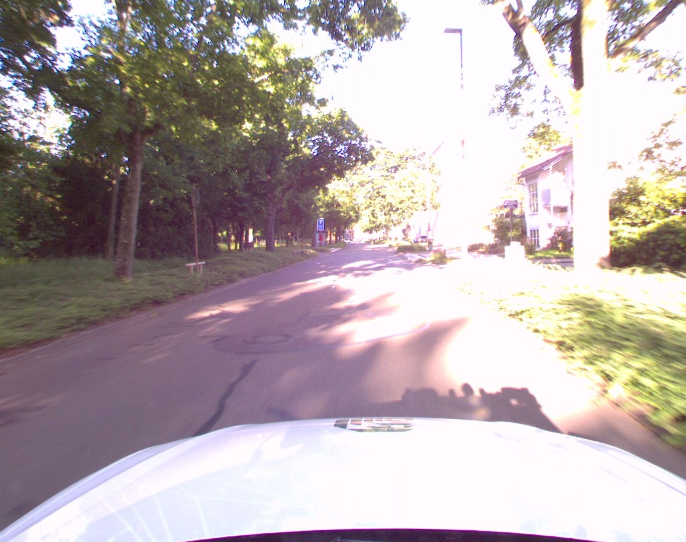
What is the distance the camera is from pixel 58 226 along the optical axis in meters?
23.4

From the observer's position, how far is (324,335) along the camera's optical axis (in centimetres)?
765

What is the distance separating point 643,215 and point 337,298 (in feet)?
29.3

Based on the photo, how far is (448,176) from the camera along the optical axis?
69100 millimetres

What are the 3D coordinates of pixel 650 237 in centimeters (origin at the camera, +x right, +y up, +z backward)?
(809, 89, -1230)

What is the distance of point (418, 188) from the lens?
45.4m

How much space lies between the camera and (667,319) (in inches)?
177

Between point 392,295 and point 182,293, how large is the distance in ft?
18.5

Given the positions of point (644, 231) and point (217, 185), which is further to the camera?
point (217, 185)

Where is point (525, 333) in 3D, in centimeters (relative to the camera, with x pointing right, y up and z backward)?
(264, -87, -693)

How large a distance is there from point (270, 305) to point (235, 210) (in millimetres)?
25400

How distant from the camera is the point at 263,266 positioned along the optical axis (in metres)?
22.4

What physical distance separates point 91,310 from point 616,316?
852cm

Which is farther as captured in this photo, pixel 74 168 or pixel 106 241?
pixel 106 241

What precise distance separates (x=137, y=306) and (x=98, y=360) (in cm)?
428

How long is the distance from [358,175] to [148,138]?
180 ft

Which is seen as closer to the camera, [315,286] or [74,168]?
[315,286]

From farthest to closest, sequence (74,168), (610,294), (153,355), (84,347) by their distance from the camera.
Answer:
(74,168) → (84,347) → (153,355) → (610,294)

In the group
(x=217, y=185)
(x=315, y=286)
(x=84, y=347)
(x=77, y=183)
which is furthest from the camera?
(x=217, y=185)

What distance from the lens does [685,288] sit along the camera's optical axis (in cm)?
509

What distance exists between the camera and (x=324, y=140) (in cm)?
2648

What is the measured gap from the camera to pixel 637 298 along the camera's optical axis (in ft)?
16.0

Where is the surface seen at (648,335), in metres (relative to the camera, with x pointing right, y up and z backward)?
(2.82, -0.58, -4.38)
